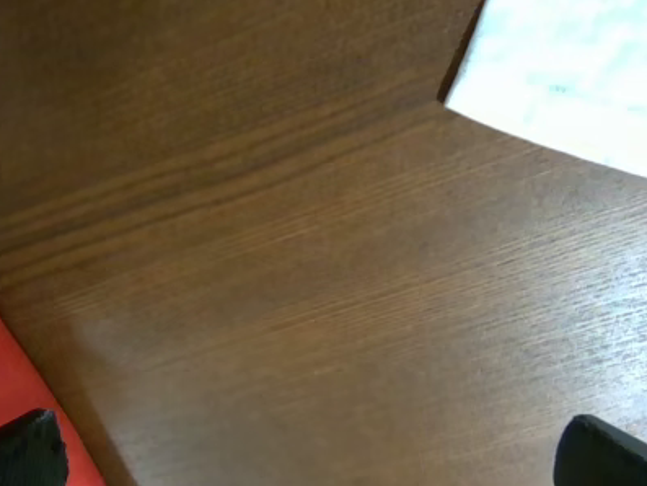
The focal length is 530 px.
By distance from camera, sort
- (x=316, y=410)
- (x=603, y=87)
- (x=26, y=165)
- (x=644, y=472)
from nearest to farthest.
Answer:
1. (x=644, y=472)
2. (x=603, y=87)
3. (x=26, y=165)
4. (x=316, y=410)

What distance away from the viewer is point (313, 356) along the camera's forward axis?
0.285m

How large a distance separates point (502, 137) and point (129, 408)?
248 millimetres

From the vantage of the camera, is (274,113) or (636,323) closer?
(274,113)

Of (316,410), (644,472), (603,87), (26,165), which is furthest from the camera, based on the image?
(316,410)

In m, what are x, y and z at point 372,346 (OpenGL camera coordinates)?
(0.026, -0.055, -0.282)

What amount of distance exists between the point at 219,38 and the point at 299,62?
38 millimetres

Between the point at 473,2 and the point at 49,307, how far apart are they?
261 millimetres

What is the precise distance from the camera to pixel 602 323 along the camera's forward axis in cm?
27.3

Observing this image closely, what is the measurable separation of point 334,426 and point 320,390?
0.024 meters

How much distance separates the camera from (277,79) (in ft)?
0.800

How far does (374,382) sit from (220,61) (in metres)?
0.182

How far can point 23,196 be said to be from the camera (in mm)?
265

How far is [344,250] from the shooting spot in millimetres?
267

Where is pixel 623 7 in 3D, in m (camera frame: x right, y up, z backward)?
(0.128, 0.100, -0.228)

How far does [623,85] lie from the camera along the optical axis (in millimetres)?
237

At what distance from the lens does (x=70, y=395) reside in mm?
299

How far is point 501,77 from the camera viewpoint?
0.238m

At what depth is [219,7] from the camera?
0.236m

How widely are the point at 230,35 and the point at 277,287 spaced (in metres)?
0.124

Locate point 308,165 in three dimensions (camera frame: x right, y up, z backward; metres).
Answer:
(-0.007, 0.037, -0.255)

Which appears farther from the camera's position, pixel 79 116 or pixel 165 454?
pixel 165 454

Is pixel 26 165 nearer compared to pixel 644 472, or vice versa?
pixel 644 472
